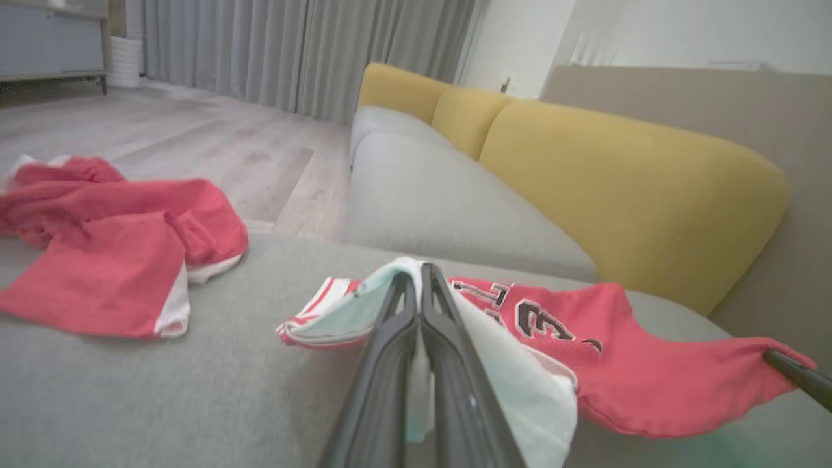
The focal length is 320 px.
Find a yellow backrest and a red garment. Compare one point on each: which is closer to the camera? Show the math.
Yellow backrest: pixel (665, 197), depth ≈ 67.4 cm
Red garment: pixel (122, 231), depth ≈ 26.1 cm
Depths: 26.1 < 67.4
Closer: red garment
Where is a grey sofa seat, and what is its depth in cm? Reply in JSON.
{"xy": [434, 208], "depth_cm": 70.4}
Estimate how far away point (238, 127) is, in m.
2.233
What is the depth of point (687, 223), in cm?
64.8
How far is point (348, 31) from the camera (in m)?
3.106
